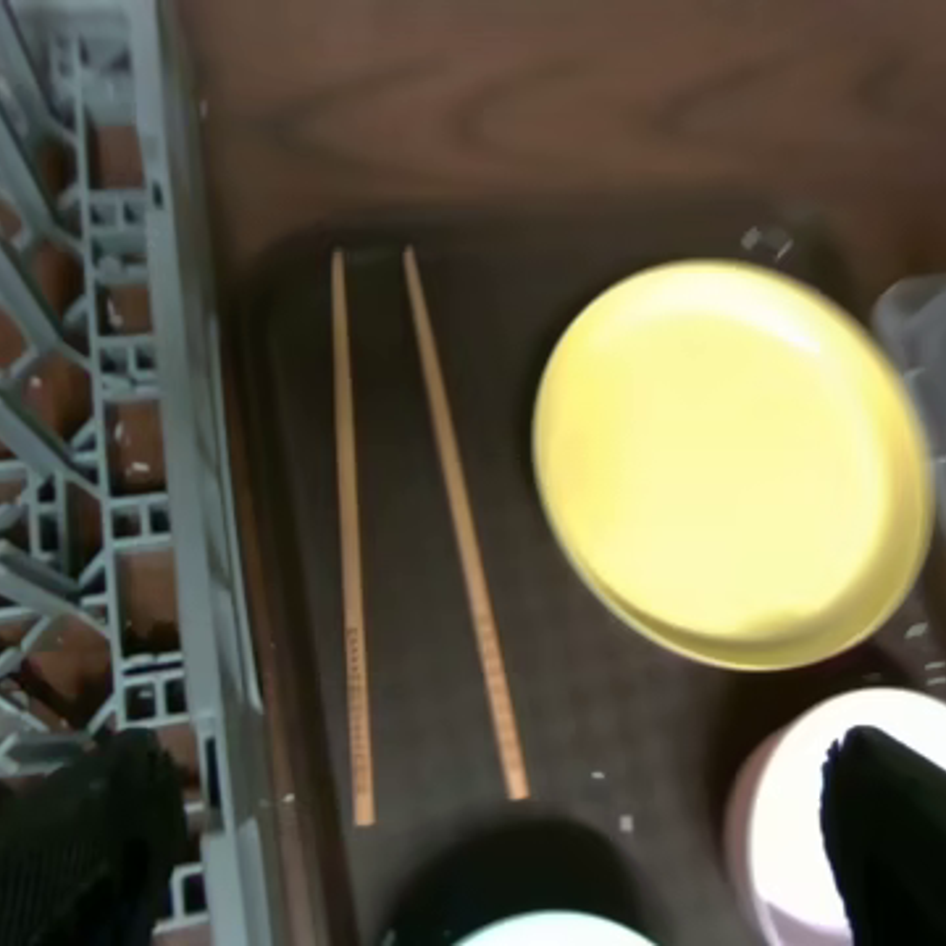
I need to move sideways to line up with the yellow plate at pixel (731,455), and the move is 11 centimetres to the right.
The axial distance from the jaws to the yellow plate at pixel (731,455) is 28 centimetres.
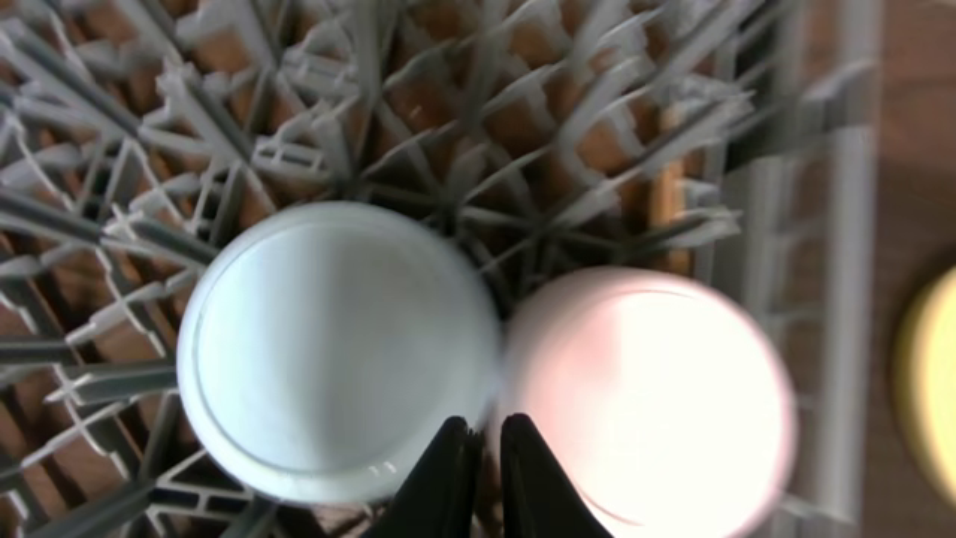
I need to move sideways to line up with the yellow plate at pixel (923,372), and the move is 28 centimetres to the right.
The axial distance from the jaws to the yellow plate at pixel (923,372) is 17 centimetres.
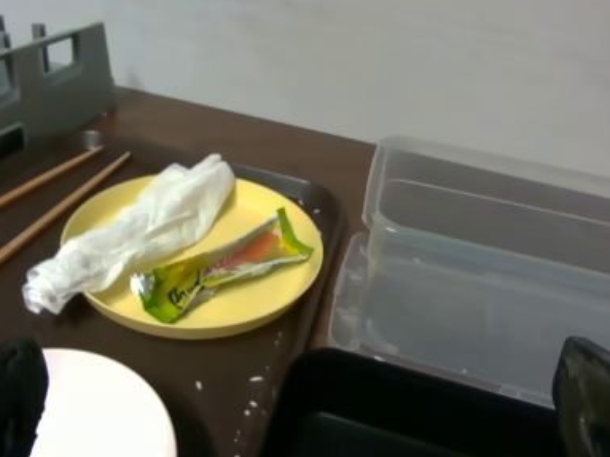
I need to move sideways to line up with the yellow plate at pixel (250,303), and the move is 3 centimetres to the left.
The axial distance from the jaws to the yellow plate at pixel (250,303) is 21 centimetres.
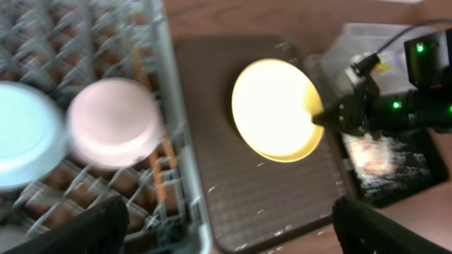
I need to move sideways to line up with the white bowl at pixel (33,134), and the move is 21 centimetres to the left.
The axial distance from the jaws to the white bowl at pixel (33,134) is 14 centimetres.
